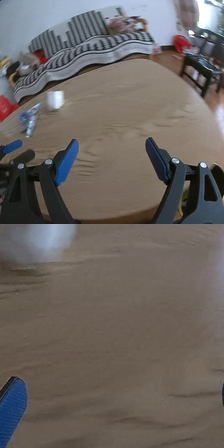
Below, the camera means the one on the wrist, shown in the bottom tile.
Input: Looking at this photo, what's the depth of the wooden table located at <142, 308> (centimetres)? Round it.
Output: 25 centimetres
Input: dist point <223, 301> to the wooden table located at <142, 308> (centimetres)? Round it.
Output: 10 centimetres
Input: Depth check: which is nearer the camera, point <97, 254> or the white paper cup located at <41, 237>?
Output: the white paper cup located at <41, 237>
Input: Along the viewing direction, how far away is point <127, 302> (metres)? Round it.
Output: 0.26 metres
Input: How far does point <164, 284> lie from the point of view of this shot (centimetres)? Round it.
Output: 28 centimetres
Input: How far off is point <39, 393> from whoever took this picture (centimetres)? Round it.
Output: 19 centimetres
